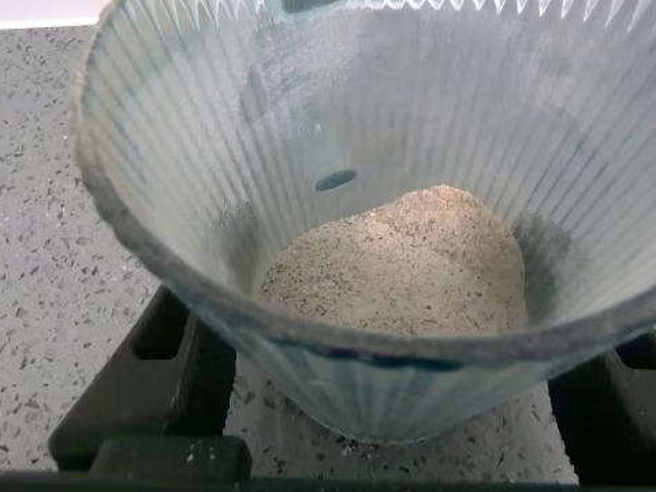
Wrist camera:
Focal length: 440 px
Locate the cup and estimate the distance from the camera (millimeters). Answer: (421, 205), 159mm
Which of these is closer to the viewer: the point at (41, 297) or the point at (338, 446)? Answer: point at (338, 446)
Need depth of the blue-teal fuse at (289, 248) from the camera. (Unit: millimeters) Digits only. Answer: Not in frame
